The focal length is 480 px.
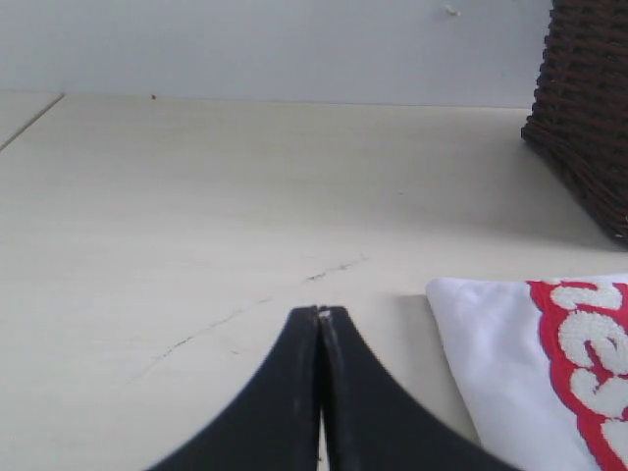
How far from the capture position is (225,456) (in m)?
0.061

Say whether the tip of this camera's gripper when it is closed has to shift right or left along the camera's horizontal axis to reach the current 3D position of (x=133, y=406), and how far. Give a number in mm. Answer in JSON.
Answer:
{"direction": "left", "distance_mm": 103}

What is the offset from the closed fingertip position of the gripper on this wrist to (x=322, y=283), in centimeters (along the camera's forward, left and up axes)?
(24.3, -0.6, -2.0)

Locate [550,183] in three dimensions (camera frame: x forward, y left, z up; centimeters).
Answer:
(49.0, -24.0, 3.1)

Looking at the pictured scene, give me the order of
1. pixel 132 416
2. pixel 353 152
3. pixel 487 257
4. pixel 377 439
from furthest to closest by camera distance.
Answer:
pixel 353 152 → pixel 487 257 → pixel 132 416 → pixel 377 439

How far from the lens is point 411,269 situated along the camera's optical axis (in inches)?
14.88

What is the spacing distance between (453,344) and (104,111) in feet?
1.674

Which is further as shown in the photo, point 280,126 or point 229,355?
point 280,126

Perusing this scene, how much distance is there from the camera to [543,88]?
507mm

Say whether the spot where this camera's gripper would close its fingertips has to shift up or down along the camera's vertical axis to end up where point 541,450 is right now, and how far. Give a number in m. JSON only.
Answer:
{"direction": "down", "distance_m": 0.087}

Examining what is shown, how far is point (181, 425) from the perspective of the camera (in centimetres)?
26.8

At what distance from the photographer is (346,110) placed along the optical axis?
63.3 centimetres

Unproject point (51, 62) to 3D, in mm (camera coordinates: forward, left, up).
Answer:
(637, 340, 197)

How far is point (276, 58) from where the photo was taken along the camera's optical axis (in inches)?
24.44

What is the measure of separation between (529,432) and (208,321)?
203 mm

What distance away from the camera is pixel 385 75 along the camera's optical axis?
2.061ft

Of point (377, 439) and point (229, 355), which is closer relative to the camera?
point (377, 439)

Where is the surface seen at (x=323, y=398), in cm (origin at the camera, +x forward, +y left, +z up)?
(10.0, -0.2, -3.8)

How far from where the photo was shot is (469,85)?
632 mm

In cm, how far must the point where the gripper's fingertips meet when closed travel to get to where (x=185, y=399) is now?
19.3

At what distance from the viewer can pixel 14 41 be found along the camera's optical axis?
2.044ft

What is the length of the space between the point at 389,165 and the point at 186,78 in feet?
1.003

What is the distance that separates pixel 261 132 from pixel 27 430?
38.8 centimetres

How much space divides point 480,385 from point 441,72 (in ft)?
1.457

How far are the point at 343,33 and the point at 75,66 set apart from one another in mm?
353

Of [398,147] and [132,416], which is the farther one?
[398,147]

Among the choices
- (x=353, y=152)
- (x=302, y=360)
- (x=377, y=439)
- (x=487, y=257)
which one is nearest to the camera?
(x=377, y=439)
